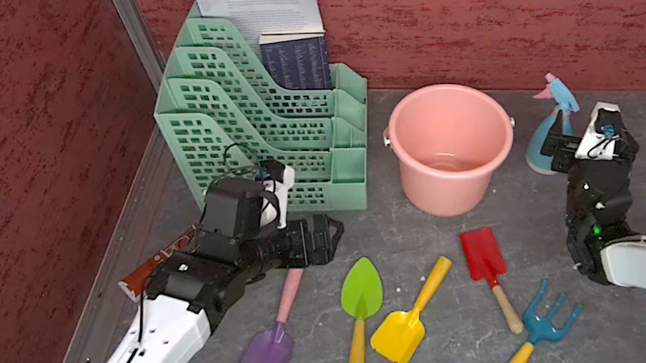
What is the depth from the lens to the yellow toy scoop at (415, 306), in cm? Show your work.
Physical span: about 19.6 cm
Edges: (385, 357), (445, 256)
Apparent span = sqrt((445 - 385)^2 + (357 - 256)^2) = 117 px
Focal length: about 530 px
Distance = focal length * physical span / apparent span = 530 * 19.6 / 117 = 88.8 cm
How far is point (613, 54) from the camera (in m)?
1.191
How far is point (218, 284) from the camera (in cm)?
54.8
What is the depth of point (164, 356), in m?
0.486
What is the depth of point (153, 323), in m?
0.508
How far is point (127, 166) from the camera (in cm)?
109.7
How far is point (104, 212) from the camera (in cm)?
102.3
